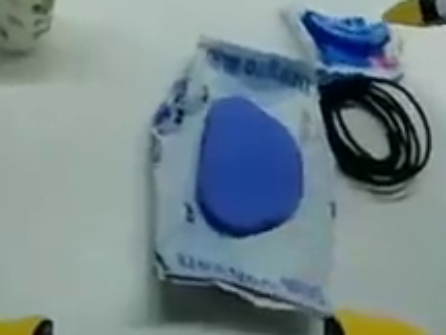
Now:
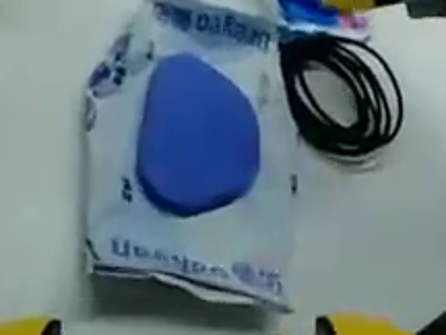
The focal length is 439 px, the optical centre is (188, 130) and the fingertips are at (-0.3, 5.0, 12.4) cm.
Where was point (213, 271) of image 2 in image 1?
[265, 283]
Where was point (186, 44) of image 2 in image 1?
[237, 87]
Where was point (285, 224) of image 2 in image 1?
[326, 244]
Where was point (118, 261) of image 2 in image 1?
[185, 271]
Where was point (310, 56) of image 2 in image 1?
[347, 96]
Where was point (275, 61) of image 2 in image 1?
[315, 101]
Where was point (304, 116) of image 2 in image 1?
[342, 150]
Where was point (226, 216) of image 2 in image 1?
[274, 236]
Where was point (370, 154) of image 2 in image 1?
[401, 184]
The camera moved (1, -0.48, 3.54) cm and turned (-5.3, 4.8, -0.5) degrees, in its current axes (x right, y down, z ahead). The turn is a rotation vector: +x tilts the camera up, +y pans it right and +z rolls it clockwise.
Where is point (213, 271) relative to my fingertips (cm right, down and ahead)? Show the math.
Match in image 1: (265, 283)
Lens distortion: too large to triangulate
Depth ~ 20.1 cm
Right of the camera ~ 1.2 cm
Down from the camera ~ 6.7 cm
From the fingertips = (right, down, depth) - fingertips = (1.2, 6.7, 20.1) - (-0.3, 5.0, 12.4) = (1.5, 1.7, 7.7) cm
Between the fingers? no
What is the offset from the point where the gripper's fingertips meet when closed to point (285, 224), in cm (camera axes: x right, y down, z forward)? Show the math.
Match in image 1: (326, 244)
Lens distortion: too large to triangulate
Depth ~ 24.1 cm
Right of the camera ~ 5.6 cm
Down from the camera ~ 5.3 cm
From the fingertips = (right, down, depth) - fingertips = (5.6, 5.3, 24.1) - (-0.3, 5.0, 12.4) = (5.9, 0.3, 11.7) cm
Between the fingers? no
